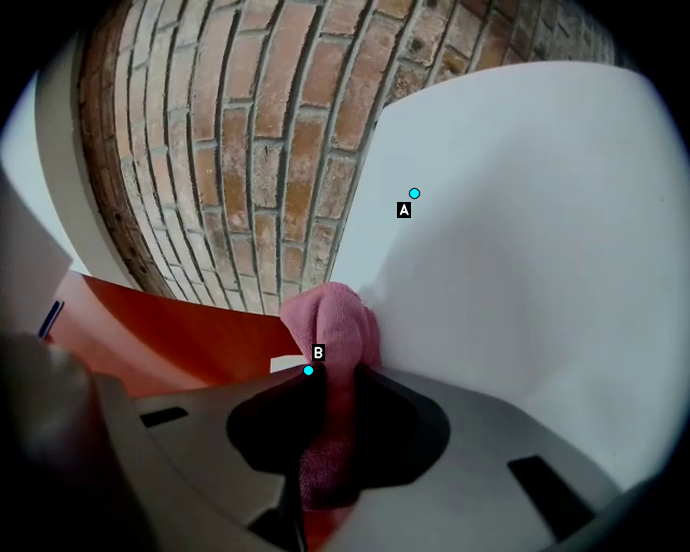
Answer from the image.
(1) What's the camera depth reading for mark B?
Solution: Approximately 86 mm.
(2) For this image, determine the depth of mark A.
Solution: Approximately 105 mm.
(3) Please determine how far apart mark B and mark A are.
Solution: Approximately 138 mm.
